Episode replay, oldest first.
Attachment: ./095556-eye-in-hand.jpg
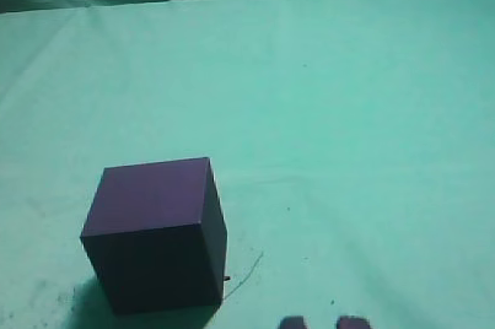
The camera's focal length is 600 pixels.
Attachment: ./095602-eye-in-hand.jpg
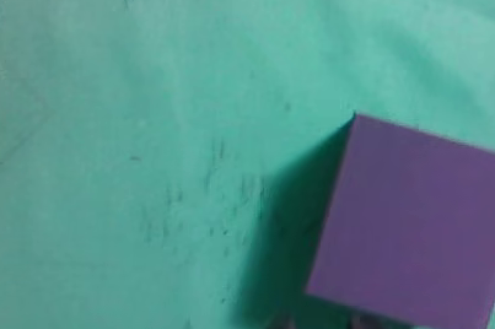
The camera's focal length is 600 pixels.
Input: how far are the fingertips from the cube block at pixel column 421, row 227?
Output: 6.4 centimetres
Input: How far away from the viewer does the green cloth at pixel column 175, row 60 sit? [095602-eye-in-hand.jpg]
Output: 22.4 centimetres
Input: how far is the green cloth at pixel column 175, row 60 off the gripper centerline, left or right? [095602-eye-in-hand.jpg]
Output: Left 5.0 centimetres
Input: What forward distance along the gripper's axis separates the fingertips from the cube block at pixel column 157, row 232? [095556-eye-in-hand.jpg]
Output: 13.4 centimetres
